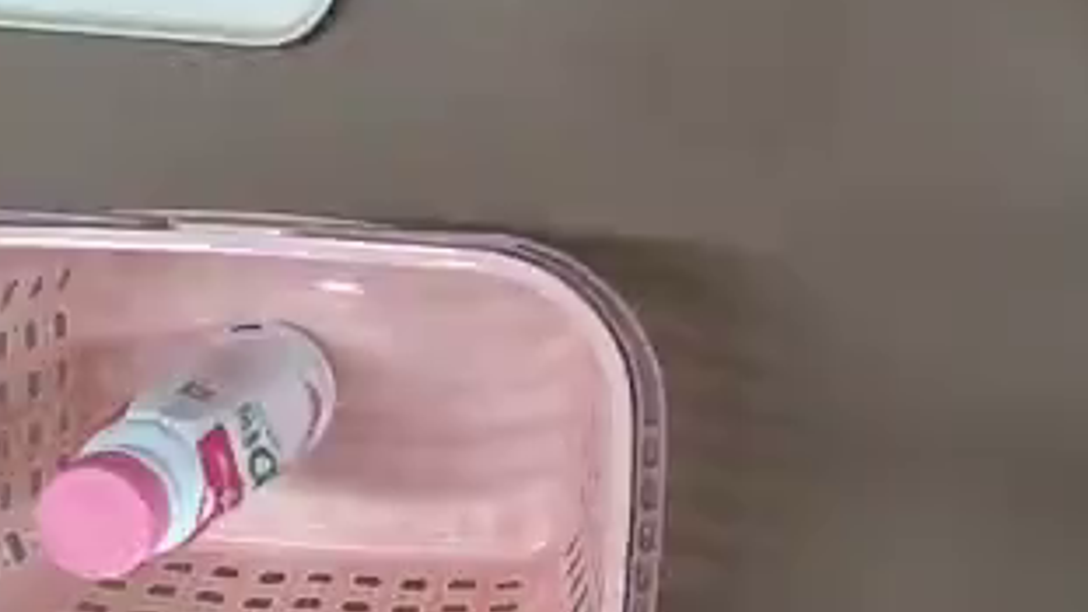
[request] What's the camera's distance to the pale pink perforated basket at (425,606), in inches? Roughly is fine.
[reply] ~24in
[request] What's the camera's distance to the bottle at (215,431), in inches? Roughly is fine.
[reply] ~19in
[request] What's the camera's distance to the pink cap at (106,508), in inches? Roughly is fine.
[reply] ~17in
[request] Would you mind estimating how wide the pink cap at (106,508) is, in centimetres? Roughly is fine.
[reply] ~4cm
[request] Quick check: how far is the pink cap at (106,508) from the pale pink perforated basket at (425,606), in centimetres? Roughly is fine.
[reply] ~20cm
